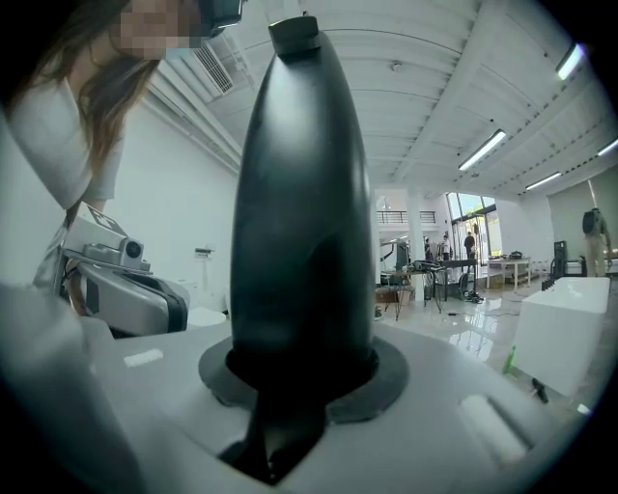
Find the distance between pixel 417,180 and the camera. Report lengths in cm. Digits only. 280.7
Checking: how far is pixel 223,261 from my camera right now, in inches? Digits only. 80.0
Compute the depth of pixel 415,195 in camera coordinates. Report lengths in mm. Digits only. 2777
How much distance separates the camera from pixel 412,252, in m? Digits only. 2.757
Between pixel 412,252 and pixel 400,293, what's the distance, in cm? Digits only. 95.9
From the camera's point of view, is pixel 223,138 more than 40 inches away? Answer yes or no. Yes
